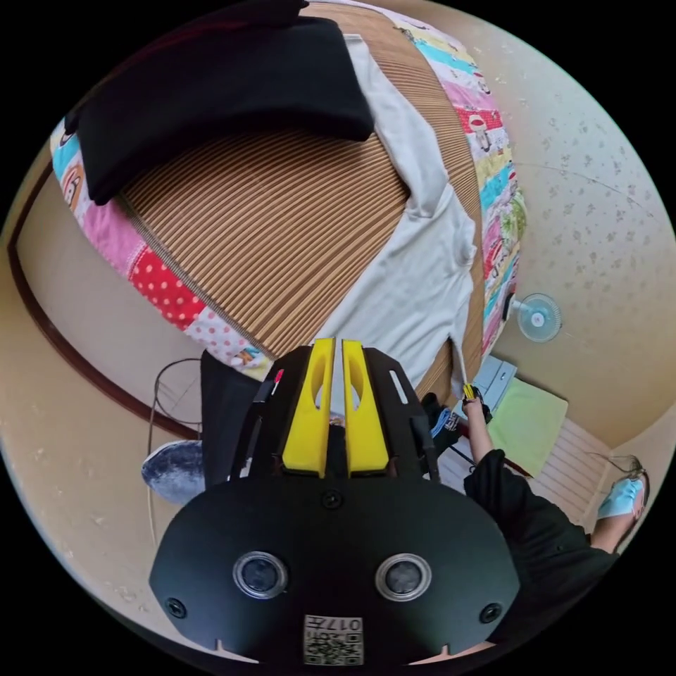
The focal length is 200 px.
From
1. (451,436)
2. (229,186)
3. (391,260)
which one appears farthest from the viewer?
(451,436)

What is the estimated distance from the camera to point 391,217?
0.300 m

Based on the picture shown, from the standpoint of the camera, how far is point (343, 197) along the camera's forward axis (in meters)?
0.240

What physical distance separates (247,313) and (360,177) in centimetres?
26.4

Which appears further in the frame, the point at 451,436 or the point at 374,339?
the point at 451,436

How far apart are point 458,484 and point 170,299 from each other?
2577 mm

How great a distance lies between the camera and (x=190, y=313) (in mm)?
216

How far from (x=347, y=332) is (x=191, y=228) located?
0.294m

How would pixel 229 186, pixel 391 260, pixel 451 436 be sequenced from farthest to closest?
pixel 451 436
pixel 391 260
pixel 229 186

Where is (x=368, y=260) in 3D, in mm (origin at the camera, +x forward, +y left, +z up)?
(317, -48, 144)

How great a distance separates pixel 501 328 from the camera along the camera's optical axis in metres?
1.170

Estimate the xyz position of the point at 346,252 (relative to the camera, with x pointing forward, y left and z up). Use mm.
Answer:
(286, -9, 142)

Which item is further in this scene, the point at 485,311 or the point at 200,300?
the point at 485,311

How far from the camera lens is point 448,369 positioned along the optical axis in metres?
0.763

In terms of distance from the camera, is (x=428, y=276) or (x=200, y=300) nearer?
(x=200, y=300)

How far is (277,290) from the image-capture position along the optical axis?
0.257 meters

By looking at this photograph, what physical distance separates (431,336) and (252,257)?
0.511 metres

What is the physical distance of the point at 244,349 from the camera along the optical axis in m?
0.290

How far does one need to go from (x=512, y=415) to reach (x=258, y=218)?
8.041 feet

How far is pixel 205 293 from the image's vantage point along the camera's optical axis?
206 millimetres

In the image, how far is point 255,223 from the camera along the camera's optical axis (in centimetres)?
20.2

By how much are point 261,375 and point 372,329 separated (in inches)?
9.19

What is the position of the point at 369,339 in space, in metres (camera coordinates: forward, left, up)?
(0.411, -0.061, 0.013)
